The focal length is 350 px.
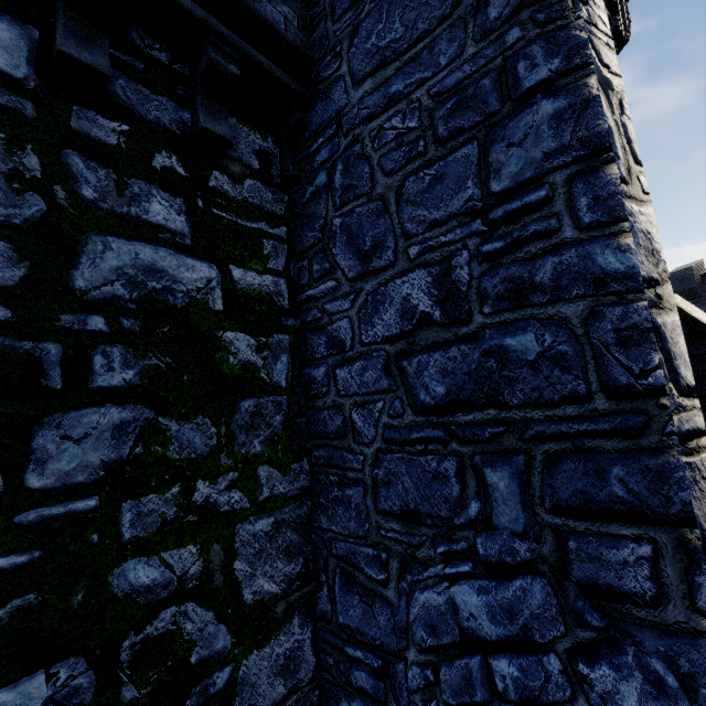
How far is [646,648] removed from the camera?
1.79 meters

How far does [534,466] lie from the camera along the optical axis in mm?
2191

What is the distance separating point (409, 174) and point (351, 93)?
4.36 feet

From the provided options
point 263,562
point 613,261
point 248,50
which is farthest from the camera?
point 248,50

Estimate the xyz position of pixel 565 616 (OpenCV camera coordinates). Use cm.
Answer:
(120, 148, 199)

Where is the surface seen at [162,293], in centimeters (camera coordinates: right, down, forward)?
(-154, -48, 286)

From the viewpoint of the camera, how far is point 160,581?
2514 mm

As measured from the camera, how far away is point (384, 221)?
3.14 metres

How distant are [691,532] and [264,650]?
3162mm

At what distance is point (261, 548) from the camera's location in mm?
3111

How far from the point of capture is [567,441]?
2.08 m

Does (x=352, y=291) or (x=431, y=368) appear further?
(x=352, y=291)

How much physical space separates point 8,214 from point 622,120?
13.0 ft

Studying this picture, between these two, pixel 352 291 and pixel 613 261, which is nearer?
pixel 613 261

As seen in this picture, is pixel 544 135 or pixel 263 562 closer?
pixel 544 135

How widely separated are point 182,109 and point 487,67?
2.66 metres

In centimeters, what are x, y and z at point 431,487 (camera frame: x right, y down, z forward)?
(59, 101, 266)

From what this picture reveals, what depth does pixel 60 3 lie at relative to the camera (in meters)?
2.55

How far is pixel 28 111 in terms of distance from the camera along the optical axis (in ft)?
7.93

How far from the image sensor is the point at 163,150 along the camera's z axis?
3076 mm

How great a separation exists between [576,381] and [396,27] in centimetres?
343

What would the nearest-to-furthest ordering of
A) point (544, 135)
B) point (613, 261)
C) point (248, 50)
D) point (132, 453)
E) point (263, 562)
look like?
point (613, 261), point (544, 135), point (132, 453), point (263, 562), point (248, 50)

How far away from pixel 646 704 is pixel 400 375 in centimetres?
220
